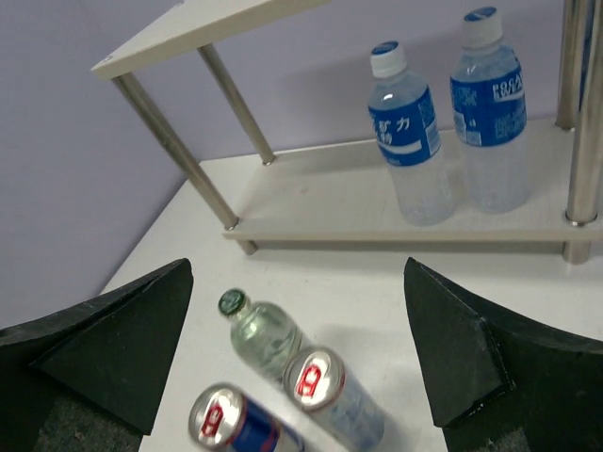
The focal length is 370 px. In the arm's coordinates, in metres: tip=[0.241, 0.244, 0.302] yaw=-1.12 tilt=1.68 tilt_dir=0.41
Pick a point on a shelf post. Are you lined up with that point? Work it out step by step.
Shelf post: pixel (587, 157)
Going straight down, the gripper lands: below the image
Offset right in the image ≈ 0.198 m
Offset up in the image ≈ 0.177 m
Image right, in the arm's axes = (cos(yaw), sin(yaw)) = (cos(-1.12), sin(-1.12)) = (0.436, -0.900)
Image up, in the arm's axes = (-sin(yaw), cos(yaw)) = (0.900, 0.436)
Move = offset right × image right + offset up × image up = 0.198 × (0.436, -0.900) + 0.177 × (0.900, 0.436) = (0.246, -0.101) m
New position = tip + move = (0.241, 0.244) + (0.246, -0.101) = (0.487, 0.143) m
Distance to move = √(0.246² + (-0.101)²) = 0.266 m
Lined up (within 0.02 m)? 0.266 ≥ 0.02, so no
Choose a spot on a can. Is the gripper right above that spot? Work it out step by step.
Can: pixel (321, 386)
Going straight down, the gripper lands: below the image
Offset right in the image ≈ -0.057 m
Offset up in the image ≈ 0.027 m
Image right, in the arm's axes = (cos(yaw), sin(yaw)) = (cos(-1.12), sin(-1.12)) = (0.436, -0.900)
Image up, in the arm's axes = (-sin(yaw), cos(yaw)) = (0.900, 0.436)
Move = offset right × image right + offset up × image up = -0.057 × (0.436, -0.900) + 0.027 × (0.900, 0.436) = (-0.001, 0.063) m
New position = tip + move = (0.241, 0.244) + (-0.001, 0.063) = (0.240, 0.307) m
Distance to move = √((-0.001)² + 0.063²) = 0.063 m
Lined up (within 0.02 m)? 0.063 ≥ 0.02, so no
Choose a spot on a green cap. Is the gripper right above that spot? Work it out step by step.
Green cap: pixel (231, 303)
Going straight down, the gripper lands: below the image
Offset right in the image ≈ -0.128 m
Offset up in the image ≈ 0.098 m
Image right, in the arm's axes = (cos(yaw), sin(yaw)) = (cos(-1.12), sin(-1.12)) = (0.436, -0.900)
Image up, in the arm's axes = (-sin(yaw), cos(yaw)) = (0.900, 0.436)
Move = offset right × image right + offset up × image up = -0.128 × (0.436, -0.900) + 0.098 × (0.900, 0.436) = (0.032, 0.158) m
New position = tip + move = (0.241, 0.244) + (0.032, 0.158) = (0.273, 0.402) m
Distance to move = √(0.032² + 0.158²) = 0.161 m
Lined up (within 0.02 m)? 0.161 ≥ 0.02, so no
